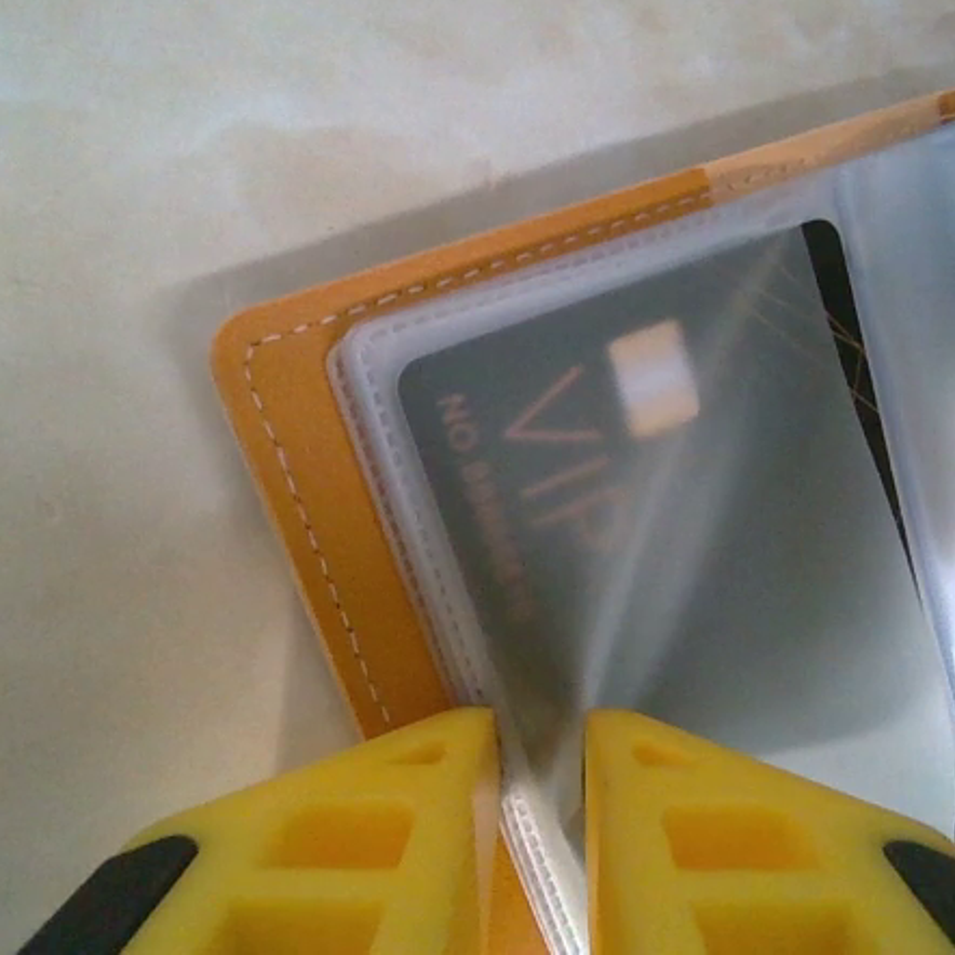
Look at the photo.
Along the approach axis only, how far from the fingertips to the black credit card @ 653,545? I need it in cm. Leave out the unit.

1.4

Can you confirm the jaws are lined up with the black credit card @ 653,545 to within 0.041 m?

yes

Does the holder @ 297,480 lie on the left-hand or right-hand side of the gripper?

left

